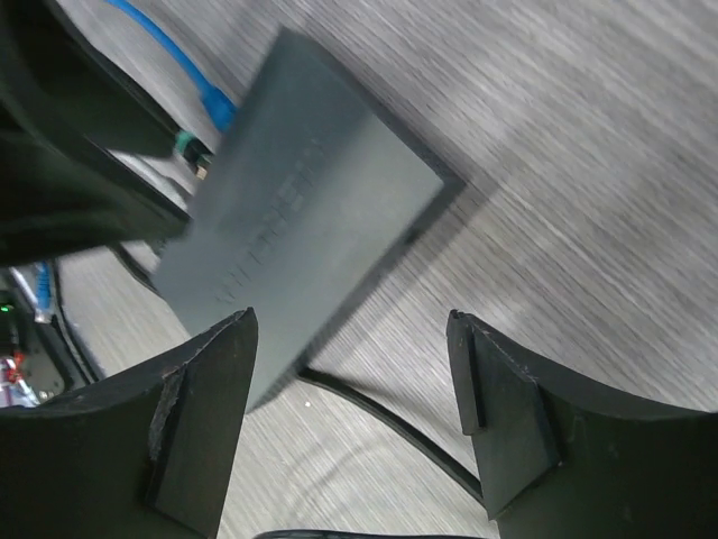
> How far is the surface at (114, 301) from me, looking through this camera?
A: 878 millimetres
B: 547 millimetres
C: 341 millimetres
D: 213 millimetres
C
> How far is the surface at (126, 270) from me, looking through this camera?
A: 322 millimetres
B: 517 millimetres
A
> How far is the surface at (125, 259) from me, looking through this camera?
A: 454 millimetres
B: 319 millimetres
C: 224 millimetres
B
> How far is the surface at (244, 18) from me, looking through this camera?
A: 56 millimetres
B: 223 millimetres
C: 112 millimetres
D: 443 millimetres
B
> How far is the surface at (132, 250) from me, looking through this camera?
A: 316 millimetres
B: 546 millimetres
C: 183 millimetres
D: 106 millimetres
A
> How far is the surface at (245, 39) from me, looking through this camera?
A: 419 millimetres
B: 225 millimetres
B
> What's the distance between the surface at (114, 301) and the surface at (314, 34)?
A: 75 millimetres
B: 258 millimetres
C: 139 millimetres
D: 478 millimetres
B
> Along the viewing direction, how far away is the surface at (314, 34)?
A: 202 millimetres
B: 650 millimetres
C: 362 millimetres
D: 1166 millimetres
A
